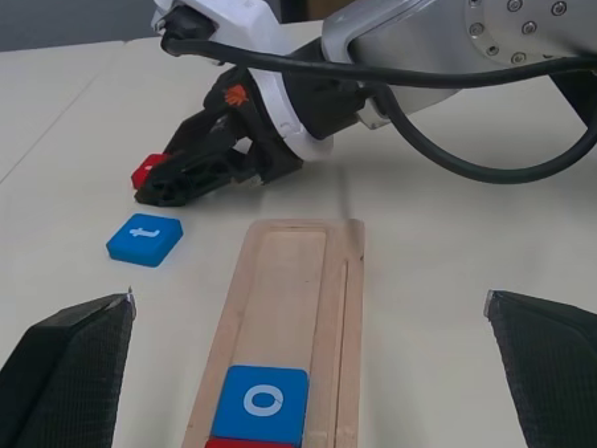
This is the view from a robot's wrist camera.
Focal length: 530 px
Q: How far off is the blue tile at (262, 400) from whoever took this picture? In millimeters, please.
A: 204 millimeters
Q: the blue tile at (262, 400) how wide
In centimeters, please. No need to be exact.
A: 3 centimeters
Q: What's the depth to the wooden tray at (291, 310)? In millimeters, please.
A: 251 millimeters
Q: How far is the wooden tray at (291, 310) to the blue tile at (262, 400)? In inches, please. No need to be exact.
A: 2 inches
